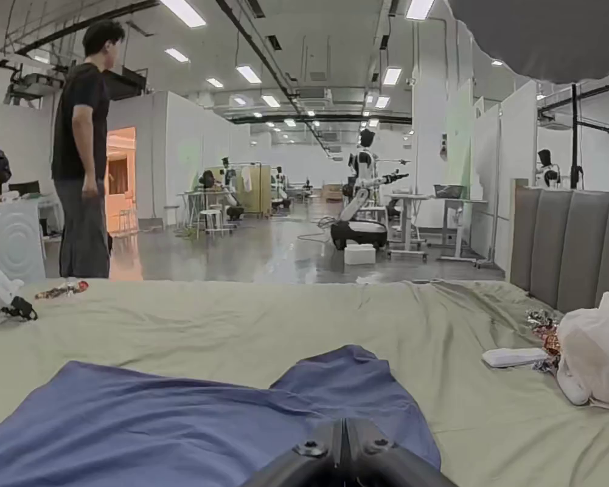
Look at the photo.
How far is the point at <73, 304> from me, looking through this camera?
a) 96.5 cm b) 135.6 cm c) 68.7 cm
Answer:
a)
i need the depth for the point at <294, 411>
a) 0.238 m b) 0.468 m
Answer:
b)
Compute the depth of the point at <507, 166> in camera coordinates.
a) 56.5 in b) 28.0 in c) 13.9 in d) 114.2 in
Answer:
d)
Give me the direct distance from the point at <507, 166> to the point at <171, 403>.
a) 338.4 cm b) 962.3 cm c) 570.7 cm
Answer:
a)
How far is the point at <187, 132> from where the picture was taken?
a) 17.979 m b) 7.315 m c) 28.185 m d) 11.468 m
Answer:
b)
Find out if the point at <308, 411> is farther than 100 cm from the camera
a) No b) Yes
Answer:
a)
